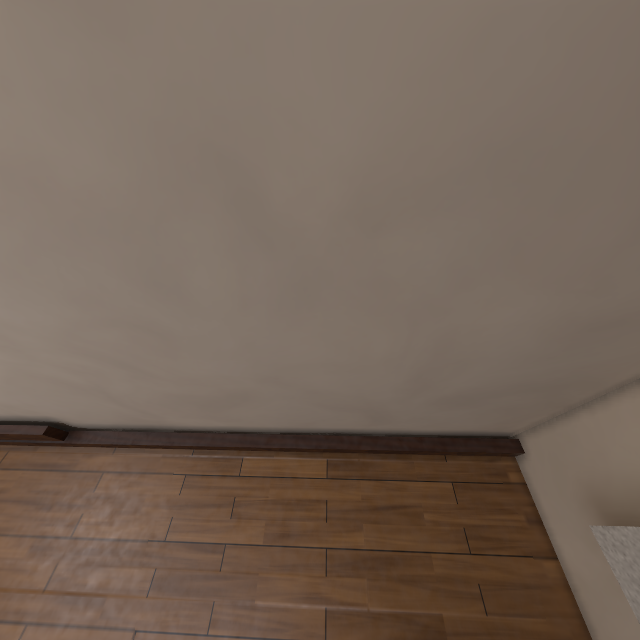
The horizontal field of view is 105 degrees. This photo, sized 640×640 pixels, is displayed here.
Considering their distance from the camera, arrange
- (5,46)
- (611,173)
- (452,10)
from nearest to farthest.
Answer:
(452,10)
(5,46)
(611,173)

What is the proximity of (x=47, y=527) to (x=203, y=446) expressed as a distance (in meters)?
0.712

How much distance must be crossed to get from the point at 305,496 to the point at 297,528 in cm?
11.5

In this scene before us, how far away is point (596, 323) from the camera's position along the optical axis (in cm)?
51.5

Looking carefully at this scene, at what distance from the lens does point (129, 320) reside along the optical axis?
55.2 centimetres

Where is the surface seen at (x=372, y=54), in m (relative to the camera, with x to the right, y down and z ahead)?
(0.049, -0.247, 0.226)

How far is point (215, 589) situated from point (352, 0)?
5.103ft

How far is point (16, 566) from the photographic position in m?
1.000

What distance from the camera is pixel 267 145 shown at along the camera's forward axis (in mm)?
284

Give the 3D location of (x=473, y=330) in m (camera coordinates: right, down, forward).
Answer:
(0.344, 0.024, 0.545)

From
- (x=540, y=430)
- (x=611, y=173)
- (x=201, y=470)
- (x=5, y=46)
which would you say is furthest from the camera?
(x=201, y=470)

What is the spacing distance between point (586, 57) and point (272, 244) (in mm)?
380

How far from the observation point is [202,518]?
1.074 m

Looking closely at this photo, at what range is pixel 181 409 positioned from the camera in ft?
3.332

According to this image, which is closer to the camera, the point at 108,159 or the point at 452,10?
the point at 452,10

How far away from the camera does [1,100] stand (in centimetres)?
25.9

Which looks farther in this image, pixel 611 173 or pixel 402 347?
pixel 402 347

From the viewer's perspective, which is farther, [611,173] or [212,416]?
[212,416]

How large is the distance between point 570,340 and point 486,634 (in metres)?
1.077

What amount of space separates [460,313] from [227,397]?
31.59 inches

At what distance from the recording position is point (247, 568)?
3.178ft

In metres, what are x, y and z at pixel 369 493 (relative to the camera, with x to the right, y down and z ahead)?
(0.225, 0.788, 1.106)

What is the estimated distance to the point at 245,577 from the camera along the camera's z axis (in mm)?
953
